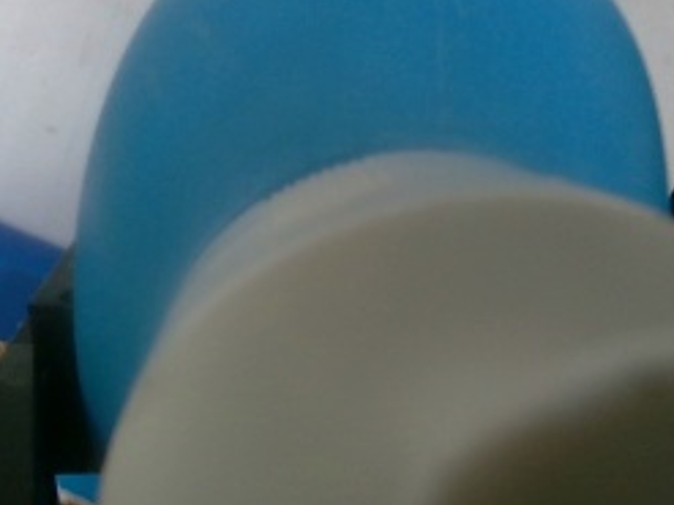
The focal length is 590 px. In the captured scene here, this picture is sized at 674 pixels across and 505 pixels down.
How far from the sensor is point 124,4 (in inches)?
10.51

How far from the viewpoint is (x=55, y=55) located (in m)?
0.270

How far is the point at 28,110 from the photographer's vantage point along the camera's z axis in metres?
0.276

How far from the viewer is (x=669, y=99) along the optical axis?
0.318m

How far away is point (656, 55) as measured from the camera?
31.0cm

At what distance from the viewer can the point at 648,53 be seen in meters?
0.309

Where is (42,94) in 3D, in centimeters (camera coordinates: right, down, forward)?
(-14.7, -7.9, 27.5)

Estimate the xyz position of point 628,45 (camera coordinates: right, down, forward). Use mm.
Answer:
(138, -100, 303)

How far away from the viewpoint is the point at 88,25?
26.8 cm

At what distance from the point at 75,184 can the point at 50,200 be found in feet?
0.054

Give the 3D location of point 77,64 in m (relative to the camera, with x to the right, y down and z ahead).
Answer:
(-0.128, -0.093, 0.272)

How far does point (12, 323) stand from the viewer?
0.219 m

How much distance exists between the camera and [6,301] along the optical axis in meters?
0.229
